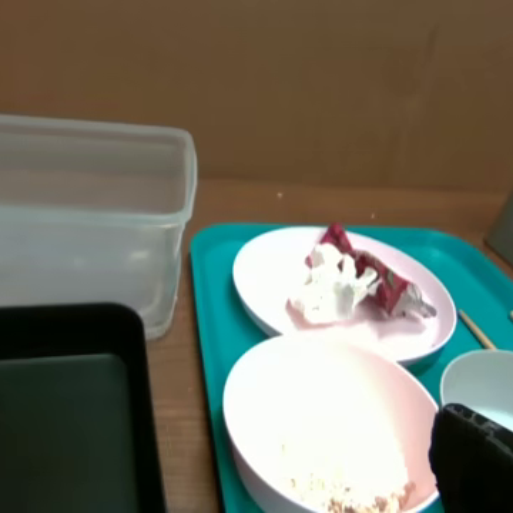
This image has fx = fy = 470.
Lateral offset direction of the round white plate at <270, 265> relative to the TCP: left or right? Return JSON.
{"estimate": "right"}
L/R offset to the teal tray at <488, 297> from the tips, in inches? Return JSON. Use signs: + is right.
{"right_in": 10.3}
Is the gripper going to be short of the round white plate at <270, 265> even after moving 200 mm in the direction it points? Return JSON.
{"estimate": true}
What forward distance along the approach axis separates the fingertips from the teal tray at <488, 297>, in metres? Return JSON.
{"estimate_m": 0.305}
